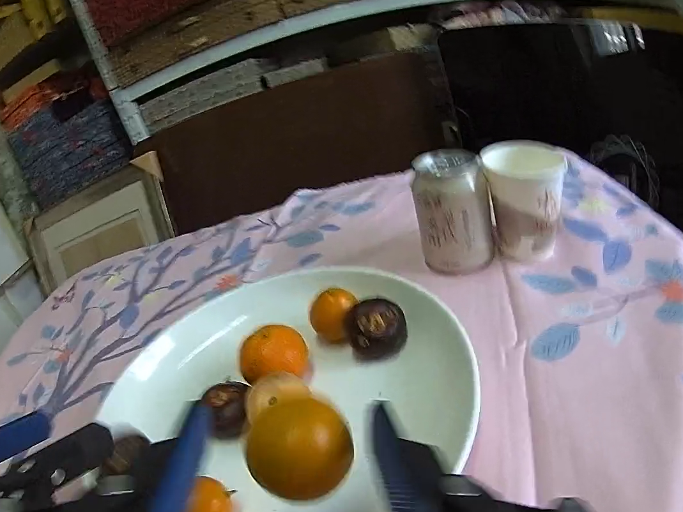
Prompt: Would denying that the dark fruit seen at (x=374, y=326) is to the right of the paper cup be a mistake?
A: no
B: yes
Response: A

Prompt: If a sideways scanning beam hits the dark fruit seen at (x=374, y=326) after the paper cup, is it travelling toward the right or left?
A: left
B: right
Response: A

